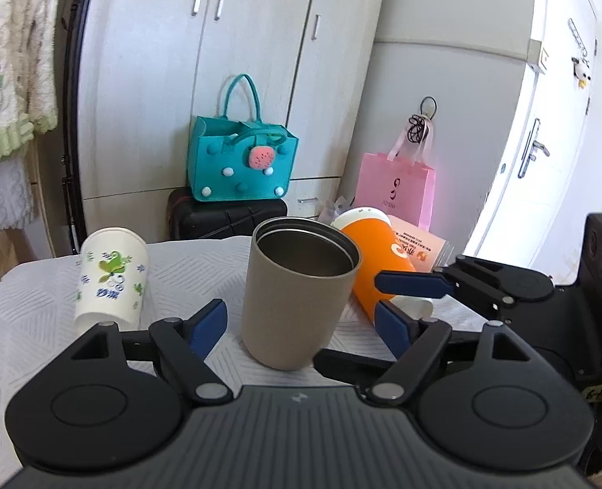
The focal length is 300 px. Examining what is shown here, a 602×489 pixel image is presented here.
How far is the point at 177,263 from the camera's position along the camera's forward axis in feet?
1.009

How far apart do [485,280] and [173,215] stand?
785 millimetres

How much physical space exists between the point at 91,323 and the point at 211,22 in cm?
85.3

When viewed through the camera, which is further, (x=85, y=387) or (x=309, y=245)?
(x=309, y=245)

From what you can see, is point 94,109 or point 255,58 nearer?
point 94,109

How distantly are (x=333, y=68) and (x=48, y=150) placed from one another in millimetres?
1071

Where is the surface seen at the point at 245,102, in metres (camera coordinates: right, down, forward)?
(-0.174, -0.444, 0.861)

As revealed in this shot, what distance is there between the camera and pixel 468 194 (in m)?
0.830

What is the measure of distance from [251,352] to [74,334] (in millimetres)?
155

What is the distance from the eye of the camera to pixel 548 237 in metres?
1.339

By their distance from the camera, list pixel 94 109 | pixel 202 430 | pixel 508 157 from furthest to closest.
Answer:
pixel 508 157 > pixel 94 109 > pixel 202 430

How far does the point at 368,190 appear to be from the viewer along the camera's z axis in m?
1.084

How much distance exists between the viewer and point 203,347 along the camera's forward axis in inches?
4.50

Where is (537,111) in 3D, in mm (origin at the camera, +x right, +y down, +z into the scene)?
(766, -420, 671)

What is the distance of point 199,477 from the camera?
0.116 ft

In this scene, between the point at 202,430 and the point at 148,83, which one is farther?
the point at 148,83

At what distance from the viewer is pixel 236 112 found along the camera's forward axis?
0.862 meters

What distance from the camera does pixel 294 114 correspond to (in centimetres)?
100.1

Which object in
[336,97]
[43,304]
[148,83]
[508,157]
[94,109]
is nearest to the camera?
[43,304]

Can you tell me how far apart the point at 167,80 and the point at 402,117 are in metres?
0.819

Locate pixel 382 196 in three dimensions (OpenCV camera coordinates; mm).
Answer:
(293, -172, 1042)

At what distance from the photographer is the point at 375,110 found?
3.682 feet

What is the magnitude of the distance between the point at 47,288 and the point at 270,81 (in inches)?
35.08
